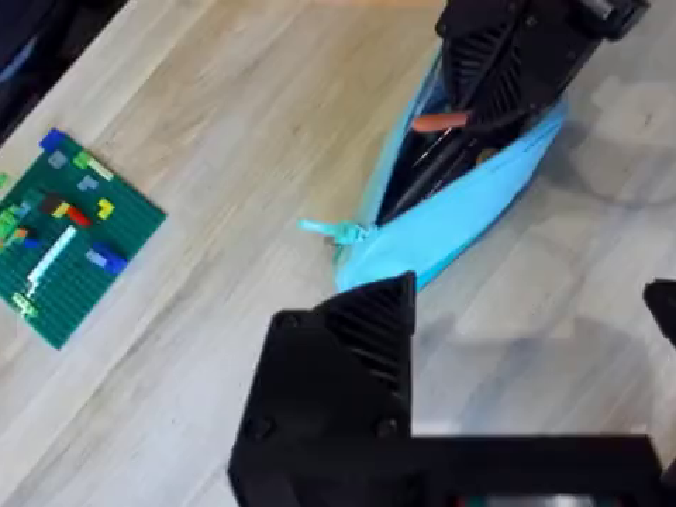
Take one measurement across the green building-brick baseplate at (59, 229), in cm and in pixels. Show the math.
Real size ≈ 16.0 cm
Edges: (2, 299), (108, 171)
Size in the image = √((108 − 2)² + (299 − 171)²) = 166 px
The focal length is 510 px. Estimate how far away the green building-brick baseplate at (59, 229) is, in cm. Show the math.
Depth = focal length × real size ÷ size in the image = 510 × 16.0 ÷ 166 = 49.2 cm
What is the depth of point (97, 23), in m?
1.63
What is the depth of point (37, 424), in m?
0.47
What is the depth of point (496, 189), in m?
0.39
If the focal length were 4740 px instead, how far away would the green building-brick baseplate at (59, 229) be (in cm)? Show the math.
Depth = focal length × real size ÷ size in the image = 4740 × 16.0 ÷ 166 = 456.9 cm
